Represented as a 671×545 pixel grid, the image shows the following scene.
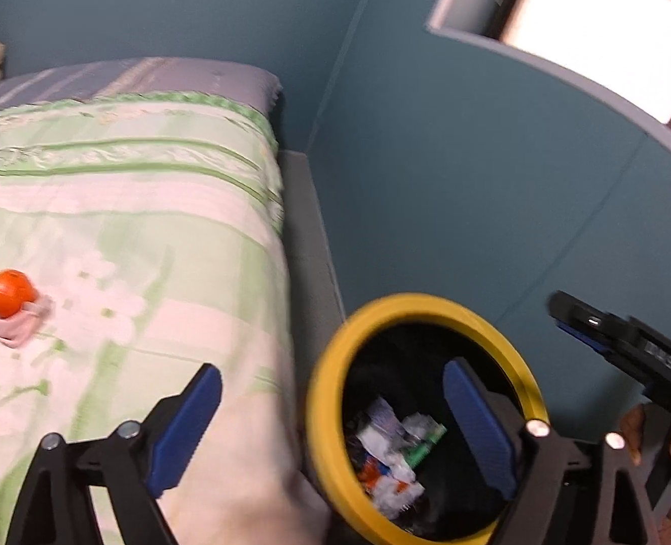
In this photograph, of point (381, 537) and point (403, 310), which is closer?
point (381, 537)

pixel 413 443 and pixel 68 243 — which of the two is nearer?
pixel 68 243

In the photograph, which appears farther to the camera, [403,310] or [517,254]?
[517,254]

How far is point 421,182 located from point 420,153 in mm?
77

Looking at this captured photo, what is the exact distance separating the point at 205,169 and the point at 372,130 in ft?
2.24

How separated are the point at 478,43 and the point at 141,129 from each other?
0.68 m

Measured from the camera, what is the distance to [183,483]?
0.16 metres

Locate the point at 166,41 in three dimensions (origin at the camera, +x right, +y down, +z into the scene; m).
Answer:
(-0.836, -1.162, 1.047)

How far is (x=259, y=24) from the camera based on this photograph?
1.11m

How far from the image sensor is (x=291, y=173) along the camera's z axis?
1.52 meters

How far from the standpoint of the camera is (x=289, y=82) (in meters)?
1.39

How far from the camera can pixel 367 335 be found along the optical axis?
27.3 cm

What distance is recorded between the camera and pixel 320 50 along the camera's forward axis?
127.7 centimetres

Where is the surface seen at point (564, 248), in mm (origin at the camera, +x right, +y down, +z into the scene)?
(303, -35, 328)

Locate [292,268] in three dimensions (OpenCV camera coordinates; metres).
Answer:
(-0.148, -0.012, 1.064)

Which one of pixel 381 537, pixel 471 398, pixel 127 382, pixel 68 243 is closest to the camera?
pixel 471 398

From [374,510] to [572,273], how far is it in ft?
1.17

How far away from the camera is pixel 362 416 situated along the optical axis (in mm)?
406

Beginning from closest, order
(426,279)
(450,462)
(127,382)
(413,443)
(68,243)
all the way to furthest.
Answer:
(127,382) → (68,243) → (450,462) → (413,443) → (426,279)

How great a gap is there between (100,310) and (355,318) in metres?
0.23

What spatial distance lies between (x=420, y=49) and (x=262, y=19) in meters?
0.94

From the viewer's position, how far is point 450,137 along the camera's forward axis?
1.864ft

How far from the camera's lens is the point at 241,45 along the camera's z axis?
117.9 cm
